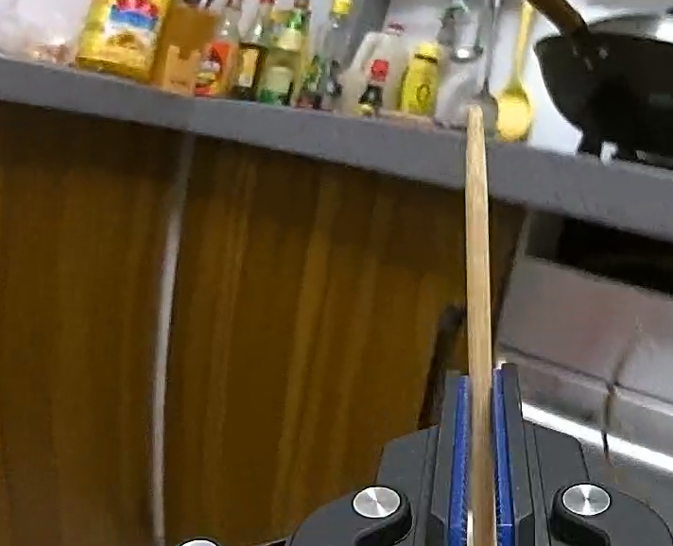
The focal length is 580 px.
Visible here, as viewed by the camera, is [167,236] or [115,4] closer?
[167,236]

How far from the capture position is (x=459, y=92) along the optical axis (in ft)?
3.637

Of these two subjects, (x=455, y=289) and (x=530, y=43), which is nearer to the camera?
(x=455, y=289)

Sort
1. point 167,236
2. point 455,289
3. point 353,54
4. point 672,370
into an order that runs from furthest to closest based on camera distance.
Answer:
point 353,54 → point 167,236 → point 455,289 → point 672,370

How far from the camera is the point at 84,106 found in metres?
0.597

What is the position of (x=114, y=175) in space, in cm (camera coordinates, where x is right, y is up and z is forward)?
(-28.1, 11.5, 68.4)

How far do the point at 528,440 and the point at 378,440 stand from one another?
0.471 meters

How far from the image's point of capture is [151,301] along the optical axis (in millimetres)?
778

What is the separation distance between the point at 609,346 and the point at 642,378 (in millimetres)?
35

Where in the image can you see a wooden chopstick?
(477, 264)

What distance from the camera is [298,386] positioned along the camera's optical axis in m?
0.615

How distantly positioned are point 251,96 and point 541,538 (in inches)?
40.01

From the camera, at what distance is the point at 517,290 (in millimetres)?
441

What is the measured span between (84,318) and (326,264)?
35.0 cm

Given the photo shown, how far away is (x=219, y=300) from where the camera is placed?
0.704 m

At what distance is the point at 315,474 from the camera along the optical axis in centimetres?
60.6

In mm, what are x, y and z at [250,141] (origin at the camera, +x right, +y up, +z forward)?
(-98, 140, 620)

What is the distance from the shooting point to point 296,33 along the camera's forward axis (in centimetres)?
109.2
